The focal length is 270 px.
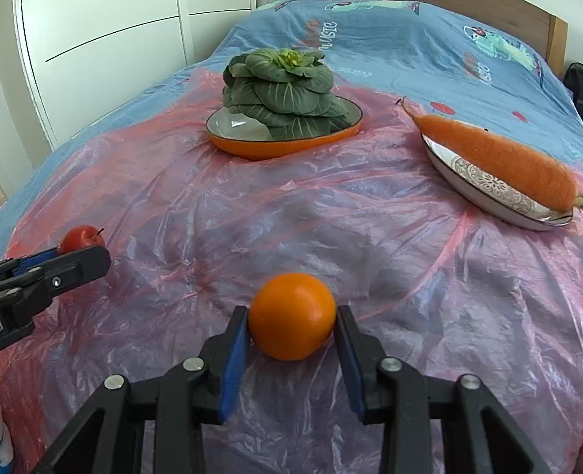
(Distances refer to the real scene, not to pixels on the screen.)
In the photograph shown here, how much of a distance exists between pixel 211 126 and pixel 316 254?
0.20m

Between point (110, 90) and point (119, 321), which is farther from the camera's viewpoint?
point (110, 90)

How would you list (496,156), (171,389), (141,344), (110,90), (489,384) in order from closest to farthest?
(171,389) → (489,384) → (141,344) → (496,156) → (110,90)

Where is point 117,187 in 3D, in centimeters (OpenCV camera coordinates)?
(-16.1, -4.7, 21.2)

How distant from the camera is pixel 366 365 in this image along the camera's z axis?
0.255 feet

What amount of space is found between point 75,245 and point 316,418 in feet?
0.51

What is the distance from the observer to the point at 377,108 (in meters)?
0.28

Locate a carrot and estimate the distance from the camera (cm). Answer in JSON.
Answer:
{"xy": [497, 157], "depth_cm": 18.6}

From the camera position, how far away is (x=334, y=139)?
0.23 metres

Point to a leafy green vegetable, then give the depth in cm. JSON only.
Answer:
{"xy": [283, 86], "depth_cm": 23.0}

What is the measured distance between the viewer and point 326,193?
0.18 metres

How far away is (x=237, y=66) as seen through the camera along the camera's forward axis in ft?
0.76

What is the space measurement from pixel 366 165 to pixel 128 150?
10.40 inches

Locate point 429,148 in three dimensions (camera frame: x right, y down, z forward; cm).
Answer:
(12.4, -8.0, 21.4)

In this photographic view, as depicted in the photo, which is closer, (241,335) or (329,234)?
(241,335)

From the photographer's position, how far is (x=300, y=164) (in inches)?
7.97

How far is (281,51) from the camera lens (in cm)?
22.9

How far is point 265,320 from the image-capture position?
104 millimetres

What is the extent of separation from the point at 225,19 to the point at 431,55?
110.3 centimetres
